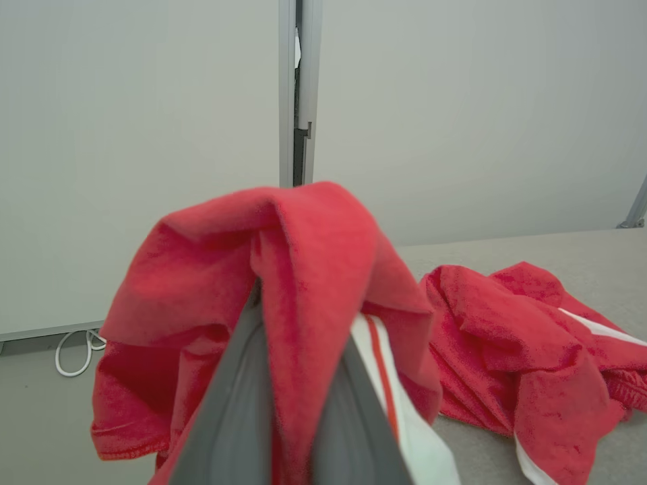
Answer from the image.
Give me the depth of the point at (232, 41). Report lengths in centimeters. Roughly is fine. 56
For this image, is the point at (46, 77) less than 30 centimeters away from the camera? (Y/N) N
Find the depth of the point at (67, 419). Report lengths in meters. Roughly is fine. 0.58
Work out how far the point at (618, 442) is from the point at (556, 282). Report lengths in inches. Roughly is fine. 5
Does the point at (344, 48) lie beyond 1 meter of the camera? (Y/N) N
